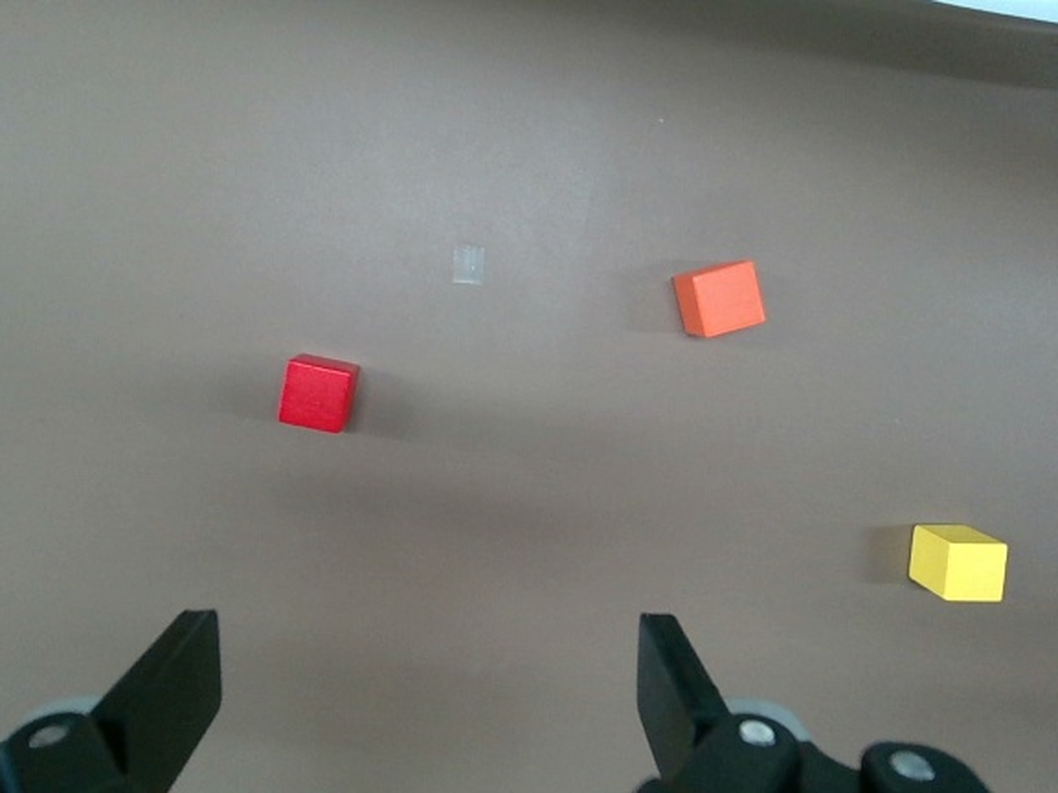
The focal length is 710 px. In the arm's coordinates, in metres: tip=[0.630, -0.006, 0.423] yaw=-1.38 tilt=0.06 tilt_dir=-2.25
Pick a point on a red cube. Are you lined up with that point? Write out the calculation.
Red cube: pixel (316, 393)
Where the gripper would land: (444, 368)
Offset right in the image ~ -0.098 m
Offset up in the image ~ -0.010 m
Image right, in the arm's axes = (cos(yaw), sin(yaw)) = (cos(-1.38), sin(-1.38)) = (0.190, -0.982)
Image up, in the arm's axes = (-sin(yaw), cos(yaw)) = (0.982, 0.190)
Move = offset right * image right + offset up * image up = -0.098 * (0.190, -0.982) + (-0.010) * (0.982, 0.190) = (-0.028, 0.094) m
Target = tip + move = (0.630, -0.006) + (-0.028, 0.094) = (0.602, 0.088) m
Distance to move = sqrt((-0.028)**2 + 0.094**2) = 0.098 m
Lined up (within 0.02 m)? 0.098 >= 0.02, so no
